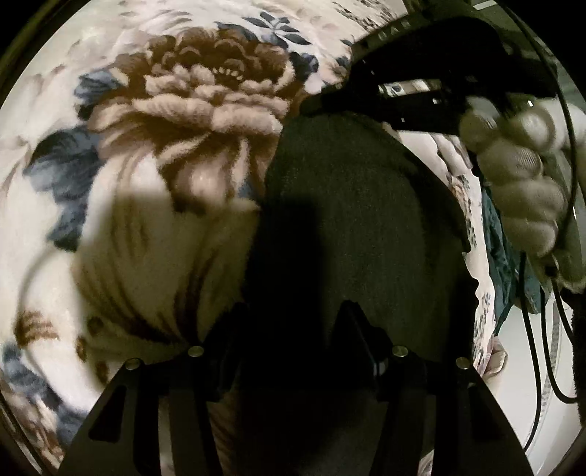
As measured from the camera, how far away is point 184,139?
3.67 inches

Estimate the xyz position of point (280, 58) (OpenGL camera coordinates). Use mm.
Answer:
(-13, 151, -131)

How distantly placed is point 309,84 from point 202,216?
0.137 meters

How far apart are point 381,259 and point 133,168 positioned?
156mm

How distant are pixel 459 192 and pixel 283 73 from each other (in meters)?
0.387

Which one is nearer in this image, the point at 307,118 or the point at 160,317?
the point at 160,317

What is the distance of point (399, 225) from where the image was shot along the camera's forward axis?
160mm

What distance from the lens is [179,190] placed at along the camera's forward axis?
0.304ft

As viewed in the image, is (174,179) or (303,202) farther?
(303,202)

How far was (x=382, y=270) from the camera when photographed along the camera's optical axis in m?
0.145

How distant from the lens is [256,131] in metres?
0.118

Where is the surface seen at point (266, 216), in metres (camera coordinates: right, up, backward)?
(-0.017, 0.017, -0.119)

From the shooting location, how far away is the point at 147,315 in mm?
82

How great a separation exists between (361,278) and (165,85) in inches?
6.46

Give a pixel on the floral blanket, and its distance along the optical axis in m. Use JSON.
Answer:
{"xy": [121, 234], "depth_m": 0.077}

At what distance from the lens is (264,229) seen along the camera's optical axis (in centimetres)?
11.6

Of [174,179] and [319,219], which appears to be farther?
[319,219]

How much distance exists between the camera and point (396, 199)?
0.536 ft
